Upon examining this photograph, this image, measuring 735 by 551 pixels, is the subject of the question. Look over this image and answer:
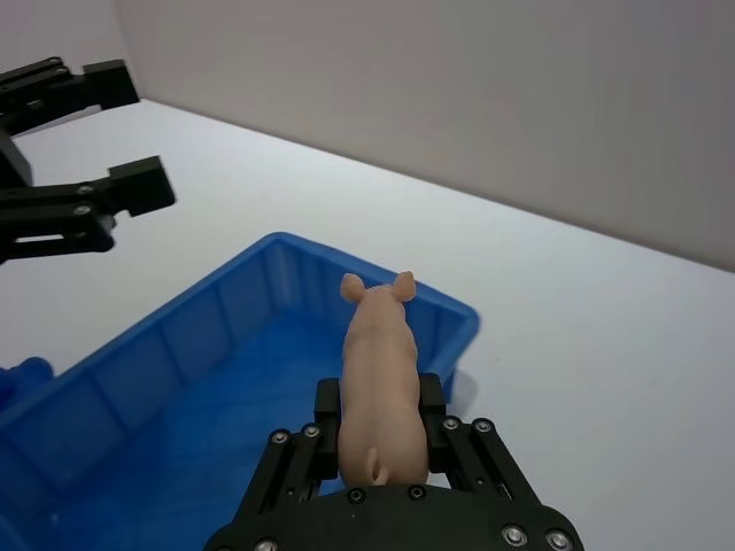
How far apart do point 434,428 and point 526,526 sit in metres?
0.047

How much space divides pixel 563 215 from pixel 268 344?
34.8 centimetres

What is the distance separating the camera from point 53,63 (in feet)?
0.649

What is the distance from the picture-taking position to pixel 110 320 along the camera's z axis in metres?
0.390

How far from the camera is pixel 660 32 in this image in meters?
0.364

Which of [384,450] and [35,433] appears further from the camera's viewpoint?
[35,433]

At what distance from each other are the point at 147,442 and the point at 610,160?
46.3 centimetres

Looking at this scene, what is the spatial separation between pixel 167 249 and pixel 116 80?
283 millimetres

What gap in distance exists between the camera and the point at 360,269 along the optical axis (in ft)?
1.058

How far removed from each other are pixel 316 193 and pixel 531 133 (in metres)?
0.249

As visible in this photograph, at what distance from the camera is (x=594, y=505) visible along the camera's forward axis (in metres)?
0.262

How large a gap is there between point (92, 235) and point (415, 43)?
0.434 meters

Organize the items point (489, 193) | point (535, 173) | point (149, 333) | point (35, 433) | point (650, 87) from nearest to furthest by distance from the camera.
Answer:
point (35, 433) < point (149, 333) < point (650, 87) < point (535, 173) < point (489, 193)

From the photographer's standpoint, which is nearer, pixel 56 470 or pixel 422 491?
pixel 422 491

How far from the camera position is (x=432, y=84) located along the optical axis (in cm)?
50.1

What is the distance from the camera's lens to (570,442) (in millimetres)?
293

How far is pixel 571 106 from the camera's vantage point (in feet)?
1.416

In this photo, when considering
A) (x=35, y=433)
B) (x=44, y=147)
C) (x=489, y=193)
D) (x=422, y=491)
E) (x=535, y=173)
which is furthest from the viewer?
(x=44, y=147)

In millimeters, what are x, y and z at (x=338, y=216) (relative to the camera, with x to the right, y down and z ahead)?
(-31, -67, 506)

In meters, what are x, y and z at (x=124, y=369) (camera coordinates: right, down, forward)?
(-0.149, 0.057, 0.277)

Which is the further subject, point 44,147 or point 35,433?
point 44,147

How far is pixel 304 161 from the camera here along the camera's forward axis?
0.612m

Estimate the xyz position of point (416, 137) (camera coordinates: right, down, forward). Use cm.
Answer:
(6.1, -16.9, 54.9)
